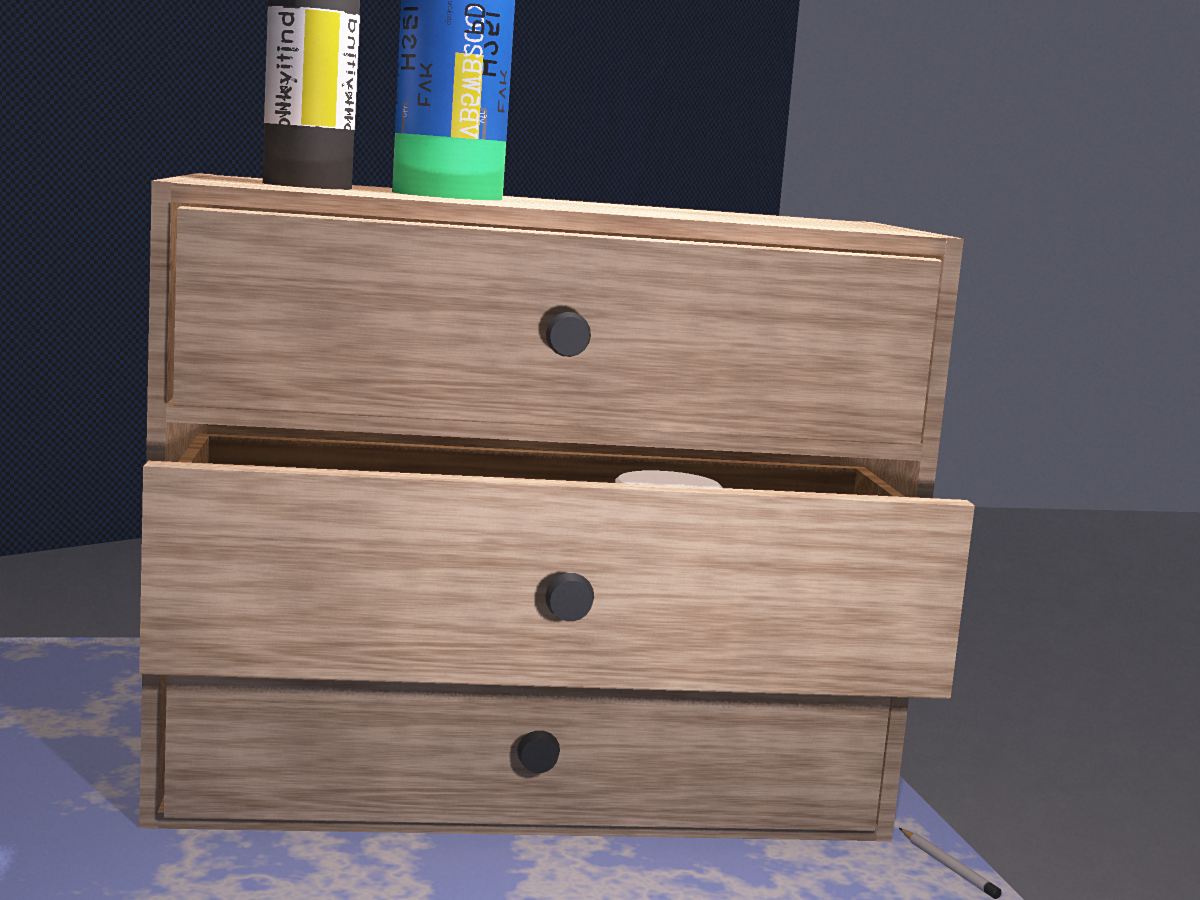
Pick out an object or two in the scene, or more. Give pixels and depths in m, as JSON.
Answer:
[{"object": "pen", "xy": [953, 864], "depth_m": 1.029}]

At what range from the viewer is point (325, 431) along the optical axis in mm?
1168

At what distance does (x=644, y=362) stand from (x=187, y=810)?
0.414 meters

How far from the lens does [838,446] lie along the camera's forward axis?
39.74 inches

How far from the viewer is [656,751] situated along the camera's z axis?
102.4cm

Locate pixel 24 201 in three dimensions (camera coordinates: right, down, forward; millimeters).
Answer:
(-1613, -696, 4289)

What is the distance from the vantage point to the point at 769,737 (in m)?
1.032

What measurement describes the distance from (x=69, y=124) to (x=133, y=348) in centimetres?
68.0

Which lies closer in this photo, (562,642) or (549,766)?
(562,642)

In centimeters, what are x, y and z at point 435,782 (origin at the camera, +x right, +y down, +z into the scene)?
(-10.8, 21.9, 101.0)

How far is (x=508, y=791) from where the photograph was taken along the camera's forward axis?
1.017 m

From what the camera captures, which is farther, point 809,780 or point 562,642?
point 809,780

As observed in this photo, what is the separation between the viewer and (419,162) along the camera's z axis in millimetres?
1019

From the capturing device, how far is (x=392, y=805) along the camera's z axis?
1009 millimetres

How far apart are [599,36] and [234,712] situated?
501.1cm

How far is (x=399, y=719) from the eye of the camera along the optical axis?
3.274ft

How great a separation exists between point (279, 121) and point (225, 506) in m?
0.293

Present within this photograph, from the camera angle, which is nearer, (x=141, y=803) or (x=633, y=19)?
(x=141, y=803)
